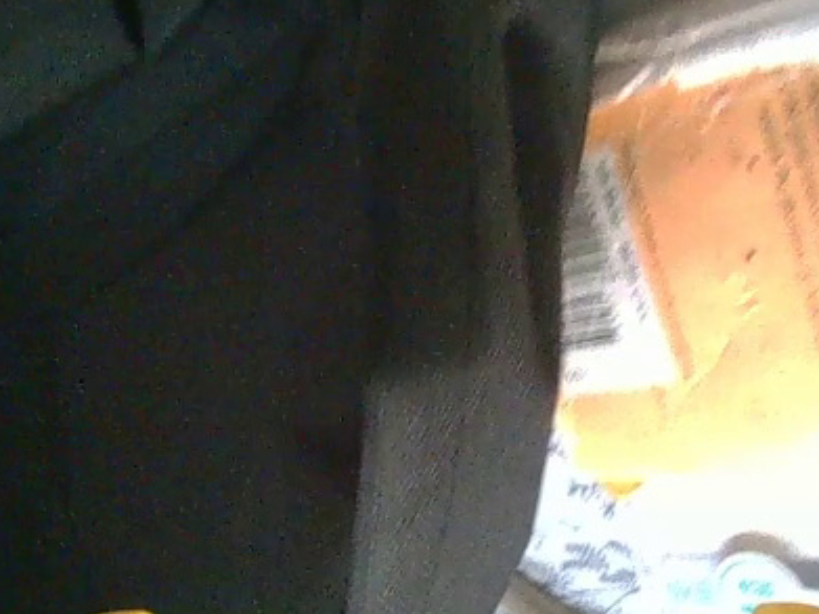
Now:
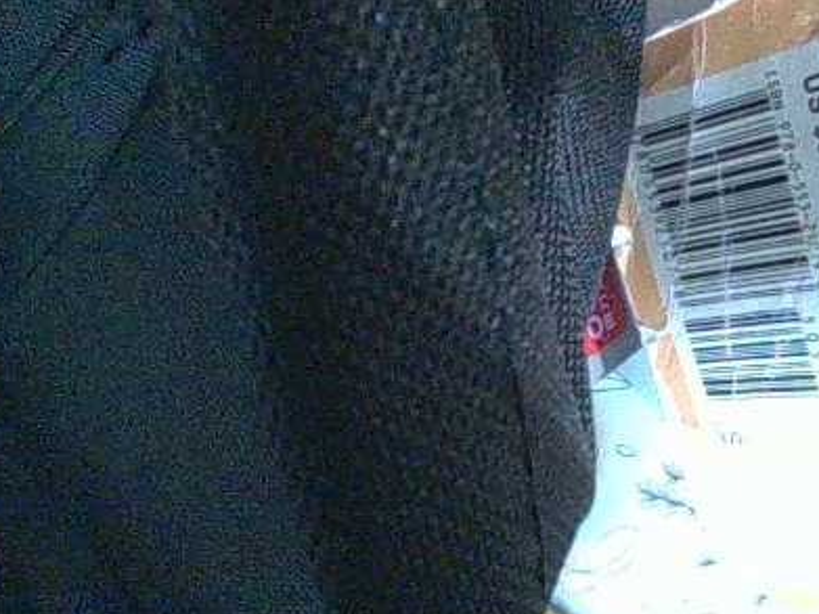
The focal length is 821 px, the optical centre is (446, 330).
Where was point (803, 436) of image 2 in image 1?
[610, 369]
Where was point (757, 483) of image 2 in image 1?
[589, 404]
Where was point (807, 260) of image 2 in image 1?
[605, 263]
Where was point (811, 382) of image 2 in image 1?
[612, 334]
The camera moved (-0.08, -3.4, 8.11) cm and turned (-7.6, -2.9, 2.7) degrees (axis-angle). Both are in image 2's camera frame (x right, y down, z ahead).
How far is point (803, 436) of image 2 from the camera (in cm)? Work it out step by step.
In image 1: (610, 369)
Lens distortion: small
Corrected for the turn = (610, 369) rotated by (7.6, 2.9, -2.7) degrees = (653, 251)
Parallax in y = 251 − 436 = -185 px
Pixels from centre = 251 − 330 = -79 px
Depth = (focal length × move down − pixels from centre × move ahead) ÷ parallax = (821 × (-3.4) − (-79) × 8.11) ÷ (-185) = (-2791.4 − (-640.69)) ÷ (-185) = -2150.71 ÷ (-185) = 11.6 cm
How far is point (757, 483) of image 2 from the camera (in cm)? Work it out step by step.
In image 1: (589, 404)
Lens distortion: small
Corrected for the turn = (589, 404) rotated by (7.6, 2.9, -2.7) degrees = (633, 287)
Parallax in y = 287 − 483 = -196 px
Pixels from centre = 287 − 330 = -43 px
Depth = (focal length × move down − pixels from centre × move ahead) ÷ parallax = (821 × (-3.4) − (-43) × 8.11) ÷ (-196) = (-2791.4 − (-348.73)) ÷ (-196) = -2442.67 ÷ (-196) = 12.5 cm
